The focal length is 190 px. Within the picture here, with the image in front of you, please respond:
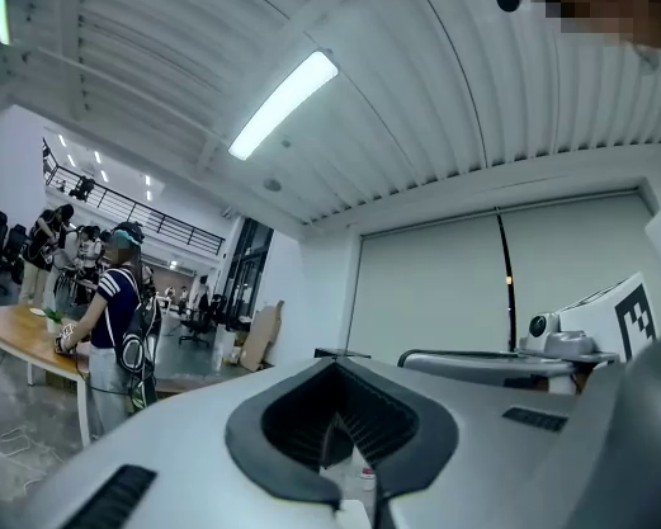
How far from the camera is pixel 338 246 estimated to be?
279.2 cm

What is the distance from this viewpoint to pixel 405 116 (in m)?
1.269

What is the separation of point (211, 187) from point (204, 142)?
614mm

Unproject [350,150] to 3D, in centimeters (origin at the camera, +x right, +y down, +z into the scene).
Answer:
(19.7, -113.0, 172.0)

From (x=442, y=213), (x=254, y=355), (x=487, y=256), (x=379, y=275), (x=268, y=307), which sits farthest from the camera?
(x=268, y=307)

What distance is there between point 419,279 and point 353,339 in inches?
42.43

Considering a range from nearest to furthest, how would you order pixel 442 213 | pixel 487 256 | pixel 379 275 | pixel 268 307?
pixel 487 256, pixel 442 213, pixel 379 275, pixel 268 307

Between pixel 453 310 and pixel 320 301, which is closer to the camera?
pixel 453 310

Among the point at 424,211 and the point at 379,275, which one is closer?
the point at 424,211

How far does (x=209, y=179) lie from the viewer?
7.148 feet

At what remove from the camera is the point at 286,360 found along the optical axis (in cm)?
263.6

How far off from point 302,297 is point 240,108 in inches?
97.84

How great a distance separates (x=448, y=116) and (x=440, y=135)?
0.655ft

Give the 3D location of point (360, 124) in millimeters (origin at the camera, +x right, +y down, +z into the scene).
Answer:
(259, -1211, 1432)

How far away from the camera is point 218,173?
7.307ft

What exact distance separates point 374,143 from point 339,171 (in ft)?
1.778

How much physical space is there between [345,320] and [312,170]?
6.085 feet

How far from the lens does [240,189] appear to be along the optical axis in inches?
98.53

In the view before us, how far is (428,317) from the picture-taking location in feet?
5.960

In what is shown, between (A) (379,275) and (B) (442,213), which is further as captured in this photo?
(A) (379,275)

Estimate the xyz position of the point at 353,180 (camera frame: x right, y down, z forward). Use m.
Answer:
(0.267, -0.991, 2.142)

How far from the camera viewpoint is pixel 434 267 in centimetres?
194.5

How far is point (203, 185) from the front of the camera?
214.2cm
